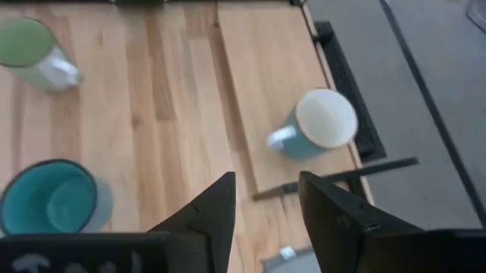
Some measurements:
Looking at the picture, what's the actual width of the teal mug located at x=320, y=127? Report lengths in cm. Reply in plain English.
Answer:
In reality, the teal mug located at x=320, y=127 is 8.0 centimetres wide.
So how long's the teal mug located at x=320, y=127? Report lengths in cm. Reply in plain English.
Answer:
From one end to the other, the teal mug located at x=320, y=127 is roughly 13.1 centimetres.
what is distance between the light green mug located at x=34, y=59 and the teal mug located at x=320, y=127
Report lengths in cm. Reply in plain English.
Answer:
The vector from the light green mug located at x=34, y=59 to the teal mug located at x=320, y=127 has a length of 43.7 centimetres.
